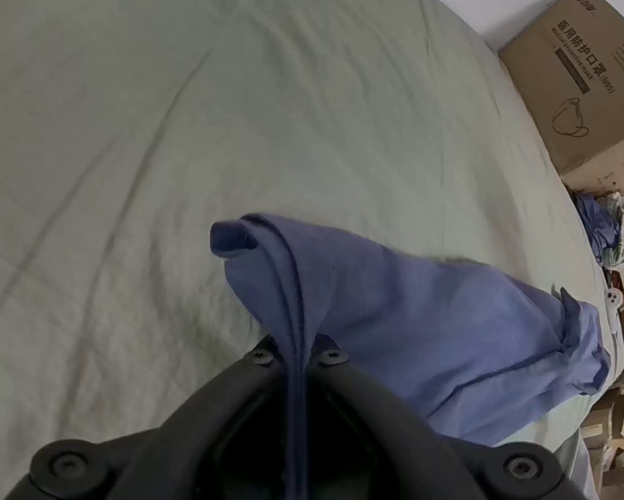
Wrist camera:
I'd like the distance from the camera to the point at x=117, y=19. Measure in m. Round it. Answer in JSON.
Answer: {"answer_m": 0.17}
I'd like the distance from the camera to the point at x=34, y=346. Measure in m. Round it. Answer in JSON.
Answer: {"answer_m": 0.10}
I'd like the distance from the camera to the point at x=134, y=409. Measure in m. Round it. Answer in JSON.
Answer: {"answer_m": 0.12}
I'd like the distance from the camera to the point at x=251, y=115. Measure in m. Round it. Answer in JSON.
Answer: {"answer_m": 0.21}
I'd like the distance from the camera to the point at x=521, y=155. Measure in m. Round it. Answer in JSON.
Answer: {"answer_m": 0.53}
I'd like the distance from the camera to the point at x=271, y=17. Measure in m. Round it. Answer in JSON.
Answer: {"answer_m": 0.26}
